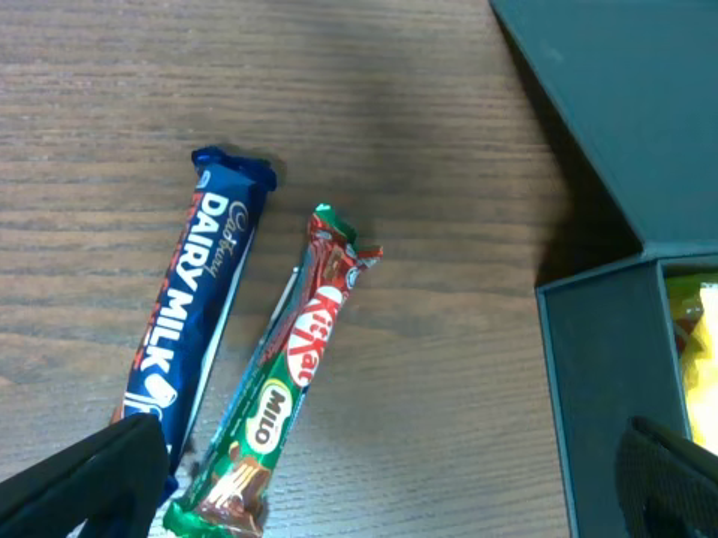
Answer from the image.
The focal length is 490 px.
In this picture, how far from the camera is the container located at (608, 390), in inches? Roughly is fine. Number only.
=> 8
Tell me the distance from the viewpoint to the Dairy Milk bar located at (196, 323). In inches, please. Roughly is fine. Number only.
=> 8
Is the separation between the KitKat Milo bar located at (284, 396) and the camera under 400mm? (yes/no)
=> Yes.
